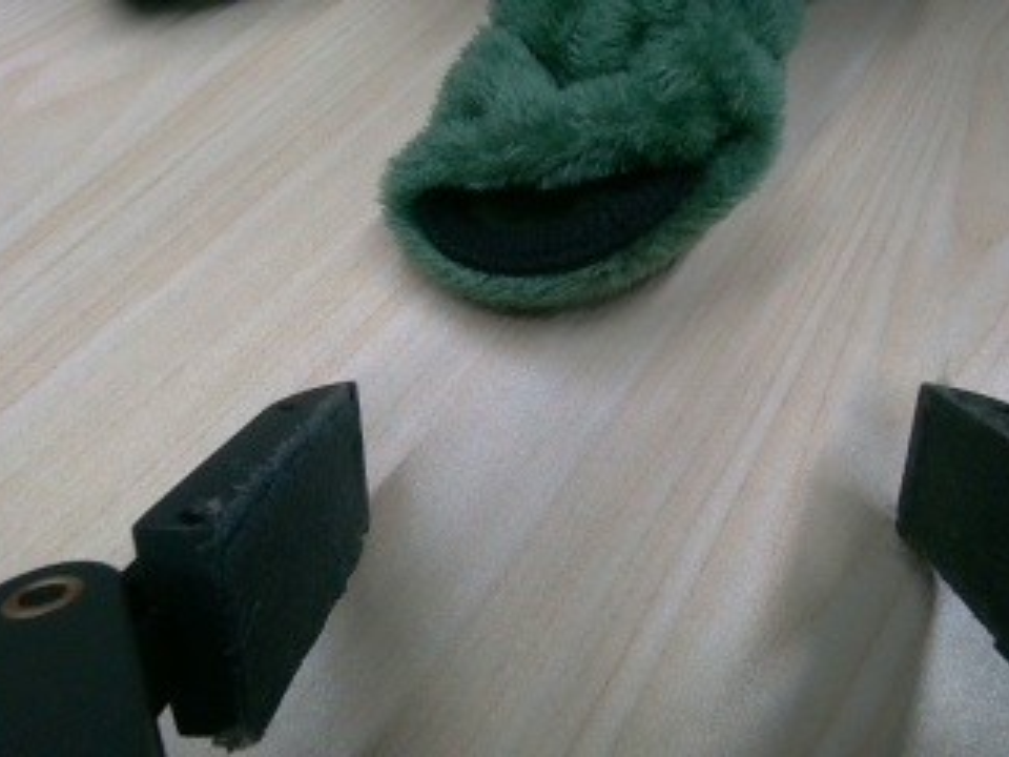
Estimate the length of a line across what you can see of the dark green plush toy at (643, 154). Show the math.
True span ≈ 5.8 cm
Edges: (402, 154), (774, 154)
Span in the image = 774 − 402 = 372 px
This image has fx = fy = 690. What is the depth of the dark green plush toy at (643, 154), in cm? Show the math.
Distance from the camera = focal length × true span ÷ span in the image = 690 × 5.8 ÷ 372 = 10.8 cm
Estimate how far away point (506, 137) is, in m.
0.102
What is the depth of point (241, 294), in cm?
12.3
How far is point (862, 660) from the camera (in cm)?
9.4
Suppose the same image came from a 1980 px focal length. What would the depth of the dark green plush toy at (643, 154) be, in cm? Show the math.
Distance from the camera = focal length × true span ÷ span in the image = 1980 × 5.8 ÷ 372 = 30.9 cm
